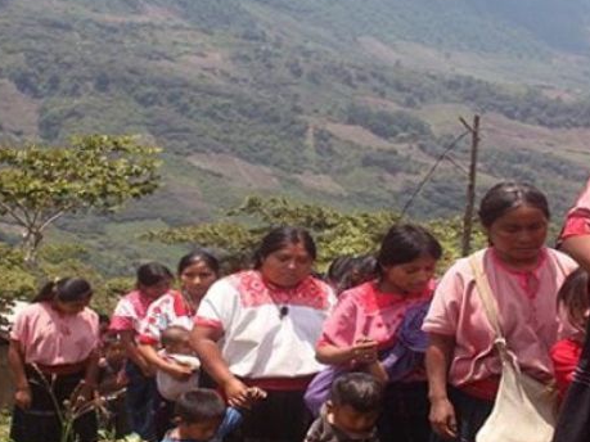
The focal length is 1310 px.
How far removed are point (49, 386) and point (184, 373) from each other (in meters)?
1.34

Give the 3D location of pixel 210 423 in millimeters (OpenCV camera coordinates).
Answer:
(-282, 675, 4347)

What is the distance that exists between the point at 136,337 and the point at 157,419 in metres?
0.66

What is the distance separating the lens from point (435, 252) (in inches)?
165

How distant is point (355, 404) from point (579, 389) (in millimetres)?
978

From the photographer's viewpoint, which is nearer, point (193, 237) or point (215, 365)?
point (215, 365)

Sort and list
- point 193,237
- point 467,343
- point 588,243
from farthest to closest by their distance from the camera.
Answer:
point 193,237
point 467,343
point 588,243

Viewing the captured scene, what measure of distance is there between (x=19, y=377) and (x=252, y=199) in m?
23.6

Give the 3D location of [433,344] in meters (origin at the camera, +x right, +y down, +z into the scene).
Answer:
(0.41, 0.37, 3.83)

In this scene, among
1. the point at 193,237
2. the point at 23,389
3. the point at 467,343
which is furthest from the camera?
the point at 193,237

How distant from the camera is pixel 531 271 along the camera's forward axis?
3752 millimetres

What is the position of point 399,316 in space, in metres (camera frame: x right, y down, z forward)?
(0.34, 0.31, 4.20)

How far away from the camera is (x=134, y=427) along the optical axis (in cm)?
668

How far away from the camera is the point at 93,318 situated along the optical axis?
22.8 ft

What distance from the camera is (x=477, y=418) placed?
150 inches

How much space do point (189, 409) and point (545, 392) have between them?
130 cm

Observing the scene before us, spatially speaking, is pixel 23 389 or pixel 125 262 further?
pixel 125 262

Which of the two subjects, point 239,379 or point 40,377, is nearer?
point 239,379

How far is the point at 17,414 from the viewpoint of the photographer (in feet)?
22.0

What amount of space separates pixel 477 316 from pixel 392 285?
1.81 feet

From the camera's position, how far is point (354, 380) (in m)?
4.02

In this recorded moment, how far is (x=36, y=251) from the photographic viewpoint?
27.7 m

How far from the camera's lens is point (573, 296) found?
343cm
